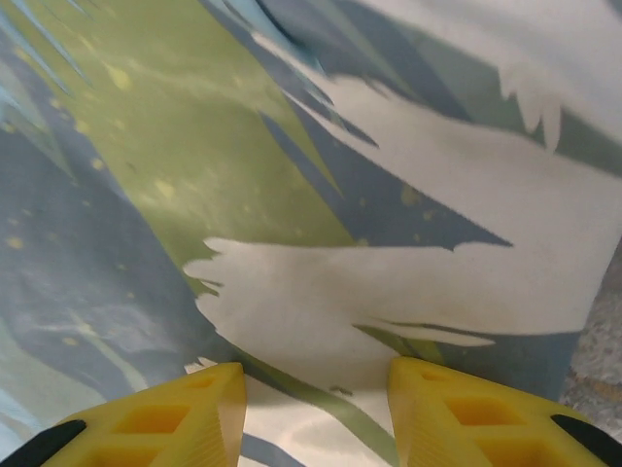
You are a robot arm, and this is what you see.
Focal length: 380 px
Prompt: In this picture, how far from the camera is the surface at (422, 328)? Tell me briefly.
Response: About 8.7 cm from the camera.

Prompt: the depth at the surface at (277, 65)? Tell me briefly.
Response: It's 7.8 cm away.

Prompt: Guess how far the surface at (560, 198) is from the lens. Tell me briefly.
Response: I'd estimate 7.9 cm.

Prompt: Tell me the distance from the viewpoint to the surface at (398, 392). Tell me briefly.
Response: I'd estimate 8.4 cm.

